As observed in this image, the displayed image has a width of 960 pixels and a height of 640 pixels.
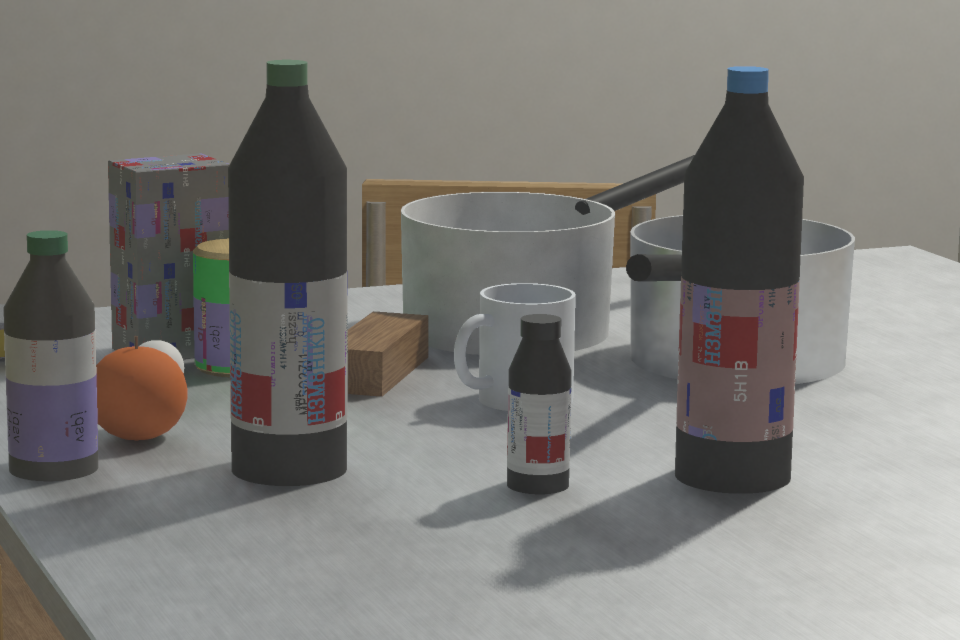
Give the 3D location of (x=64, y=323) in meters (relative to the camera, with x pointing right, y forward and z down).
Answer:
(-0.306, 1.804, 0.003)

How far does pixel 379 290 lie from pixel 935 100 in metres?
2.208

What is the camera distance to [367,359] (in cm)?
207.0

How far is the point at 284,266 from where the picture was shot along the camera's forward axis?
1.785 metres

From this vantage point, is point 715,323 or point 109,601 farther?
point 715,323

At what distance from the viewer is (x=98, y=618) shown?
154.6 centimetres

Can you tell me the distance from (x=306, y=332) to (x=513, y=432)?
0.557 ft

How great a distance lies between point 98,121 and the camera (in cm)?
449.4

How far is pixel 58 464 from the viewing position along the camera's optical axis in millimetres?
1826

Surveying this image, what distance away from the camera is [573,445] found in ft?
6.359

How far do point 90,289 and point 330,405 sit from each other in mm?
2814

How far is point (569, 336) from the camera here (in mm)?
2038

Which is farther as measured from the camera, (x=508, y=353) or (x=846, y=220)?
(x=846, y=220)

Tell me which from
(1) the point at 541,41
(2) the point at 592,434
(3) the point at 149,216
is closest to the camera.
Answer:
(2) the point at 592,434

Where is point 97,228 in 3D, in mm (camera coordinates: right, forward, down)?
(-710, 4541, -170)

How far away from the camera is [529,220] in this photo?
2381 millimetres

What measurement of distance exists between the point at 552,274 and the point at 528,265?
2.5cm
